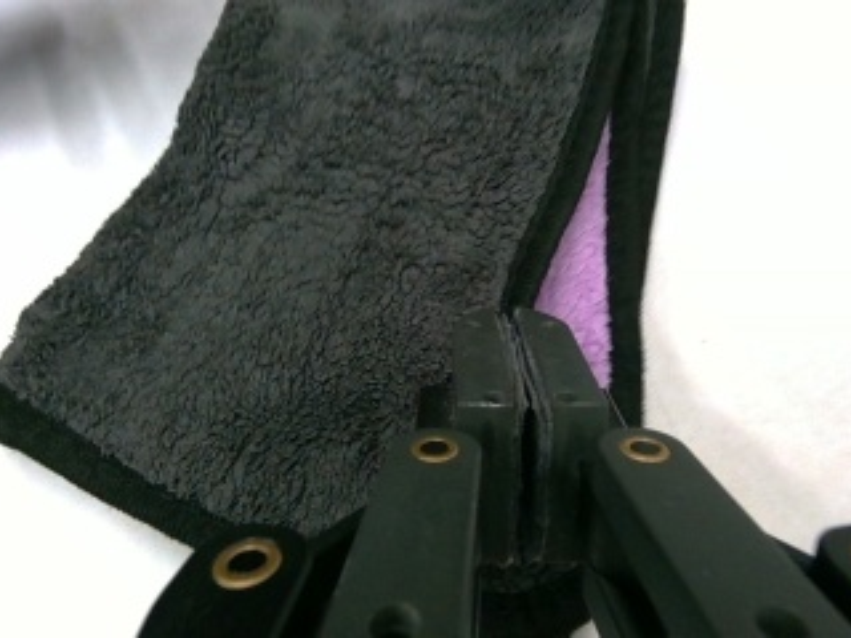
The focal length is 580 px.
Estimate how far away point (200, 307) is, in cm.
14.8
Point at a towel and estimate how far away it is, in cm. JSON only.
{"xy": [357, 206], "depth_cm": 15.7}
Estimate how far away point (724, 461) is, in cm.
12.9
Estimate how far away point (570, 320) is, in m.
0.139
